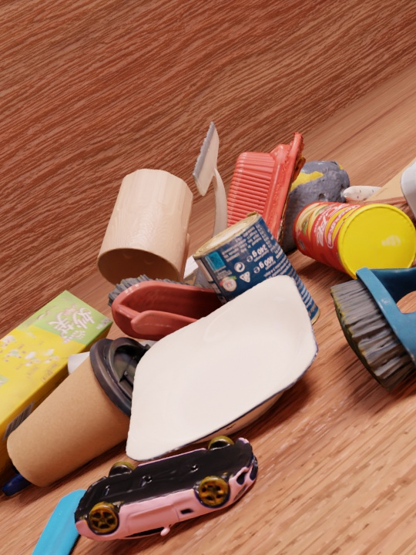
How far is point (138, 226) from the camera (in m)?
0.70
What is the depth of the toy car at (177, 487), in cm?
44.7
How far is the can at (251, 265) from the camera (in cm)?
65.7
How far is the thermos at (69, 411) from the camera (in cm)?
63.7
